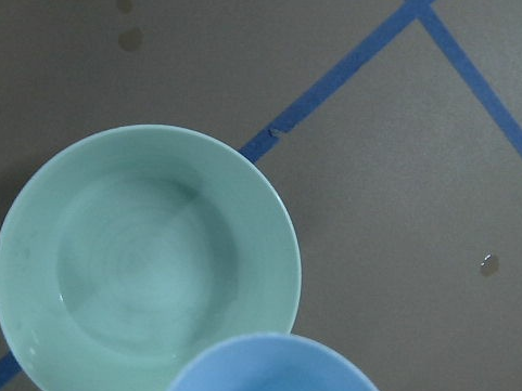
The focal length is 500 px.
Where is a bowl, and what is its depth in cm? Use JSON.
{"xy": [147, 247], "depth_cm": 22.2}
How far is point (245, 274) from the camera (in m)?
0.227
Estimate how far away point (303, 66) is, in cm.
23.4
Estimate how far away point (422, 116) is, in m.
0.248
